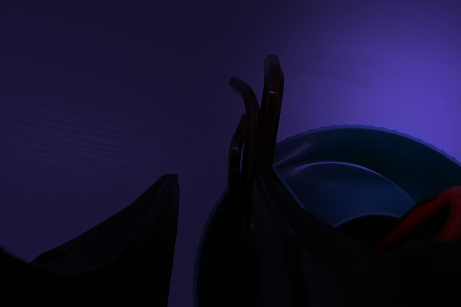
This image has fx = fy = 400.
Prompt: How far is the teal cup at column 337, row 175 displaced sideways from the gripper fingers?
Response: 7 cm right.

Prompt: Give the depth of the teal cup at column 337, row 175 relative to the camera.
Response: 23 cm.

